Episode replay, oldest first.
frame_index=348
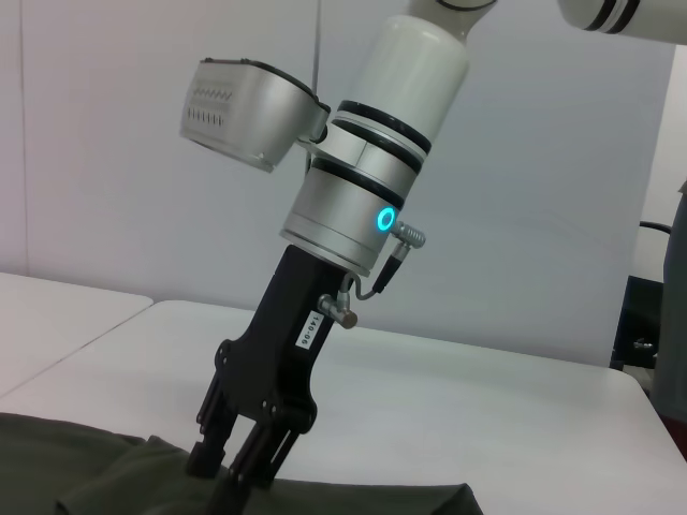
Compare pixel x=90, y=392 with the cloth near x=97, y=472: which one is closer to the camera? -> The cloth near x=97, y=472.
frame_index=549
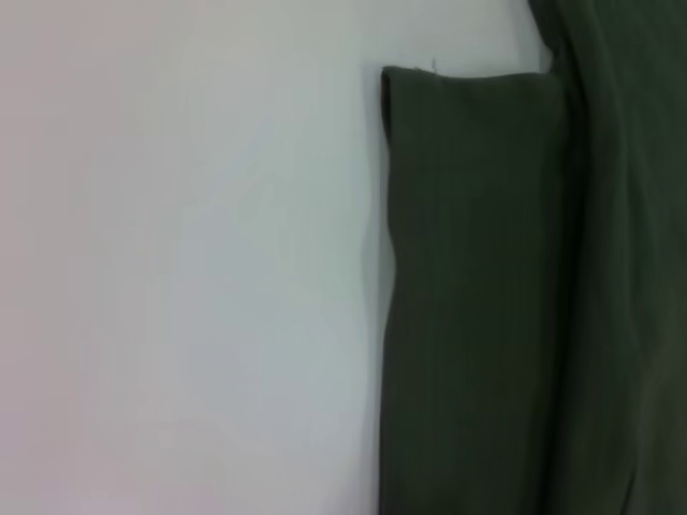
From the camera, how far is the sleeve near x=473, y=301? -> 23.4 centimetres.
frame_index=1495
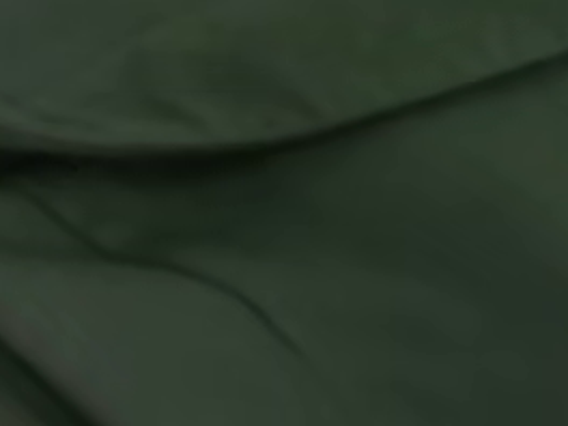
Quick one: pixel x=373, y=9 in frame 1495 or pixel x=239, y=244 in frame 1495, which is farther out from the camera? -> Pixel x=373, y=9 in frame 1495.
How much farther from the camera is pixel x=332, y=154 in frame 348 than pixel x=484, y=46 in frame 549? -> 7.9 centimetres.
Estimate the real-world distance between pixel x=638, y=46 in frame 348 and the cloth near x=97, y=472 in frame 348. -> 66.2 centimetres.
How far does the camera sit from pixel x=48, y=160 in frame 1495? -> 29.2 centimetres.
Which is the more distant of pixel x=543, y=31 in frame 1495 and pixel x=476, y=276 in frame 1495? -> Pixel x=543, y=31 in frame 1495.
